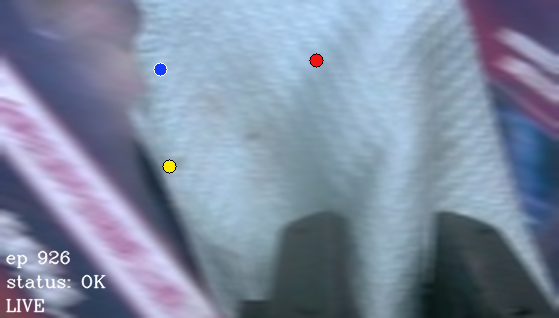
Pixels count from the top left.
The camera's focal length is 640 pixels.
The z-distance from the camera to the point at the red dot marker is 4.0 in.
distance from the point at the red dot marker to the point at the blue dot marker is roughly 1.0 in
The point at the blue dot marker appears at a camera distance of 4.1 in.
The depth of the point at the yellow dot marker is 4.1 in.
